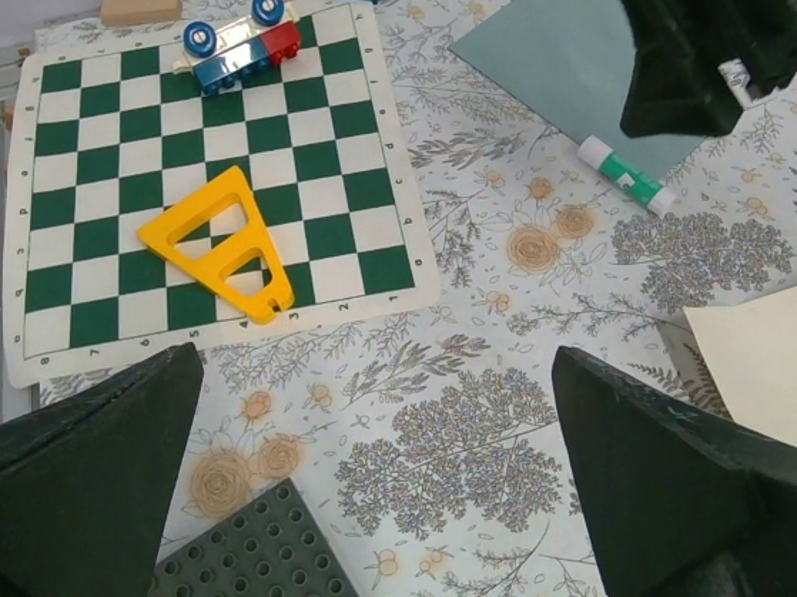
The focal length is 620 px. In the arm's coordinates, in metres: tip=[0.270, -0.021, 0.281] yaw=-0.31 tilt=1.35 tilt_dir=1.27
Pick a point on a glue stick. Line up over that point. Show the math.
Glue stick: at (646, 191)
Going straight down, the gripper lands at: (400, 508)
Gap right in the image ≈ 0.191 m
Gap up in the image ≈ 0.223 m
Image right, in the arm's axes = (cos(yaw), sin(yaw)) = (cos(-0.31), sin(-0.31)) = (0.952, -0.305)
Image up, in the arm's axes = (-sin(yaw), cos(yaw)) = (0.305, 0.952)
Move = gap right · image right + gap up · image up = 0.191 · (0.952, -0.305) + 0.223 · (0.305, 0.952) = (0.250, 0.154) m
New position = tip + move = (0.270, -0.021) + (0.250, 0.154) = (0.520, 0.133) m
Distance to move = √(0.250² + 0.154²) = 0.294 m
Already lined up (within 0.02 m)? 0.294 ≥ 0.02, so no
